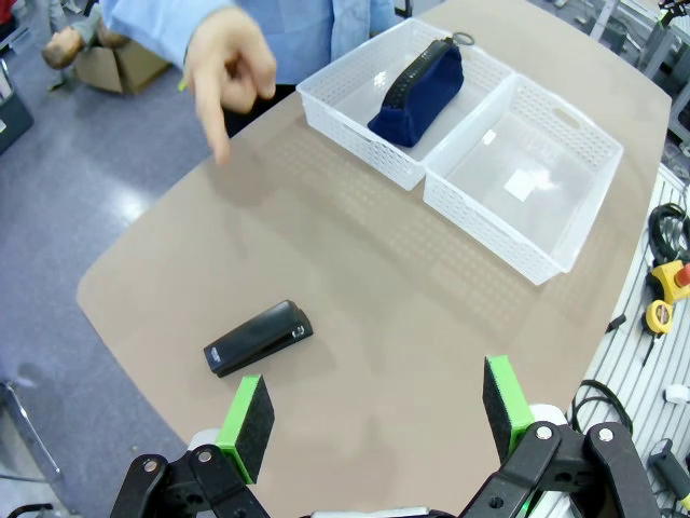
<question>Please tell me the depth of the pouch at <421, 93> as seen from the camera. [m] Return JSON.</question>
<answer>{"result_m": 0.519}</answer>
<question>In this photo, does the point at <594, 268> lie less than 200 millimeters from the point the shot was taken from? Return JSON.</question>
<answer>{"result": false}</answer>
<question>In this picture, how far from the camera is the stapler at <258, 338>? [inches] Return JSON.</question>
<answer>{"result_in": 15.4}</answer>
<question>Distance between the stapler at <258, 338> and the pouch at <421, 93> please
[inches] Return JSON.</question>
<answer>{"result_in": 15.7}</answer>
